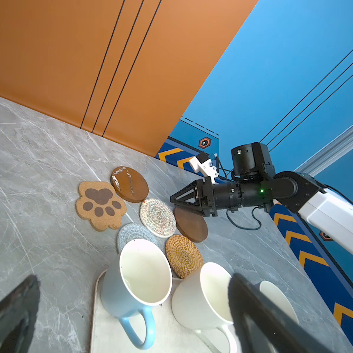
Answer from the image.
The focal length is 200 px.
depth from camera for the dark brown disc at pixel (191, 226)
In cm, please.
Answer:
Approximately 55.5 cm
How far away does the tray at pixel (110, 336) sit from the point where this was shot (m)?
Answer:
Approximately 0.281 m
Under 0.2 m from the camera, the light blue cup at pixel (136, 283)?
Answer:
No
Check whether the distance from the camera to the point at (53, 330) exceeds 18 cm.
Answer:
Yes
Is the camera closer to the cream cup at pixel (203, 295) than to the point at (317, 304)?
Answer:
Yes
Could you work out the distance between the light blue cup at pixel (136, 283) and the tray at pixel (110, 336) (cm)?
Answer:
Approximately 7.8 cm
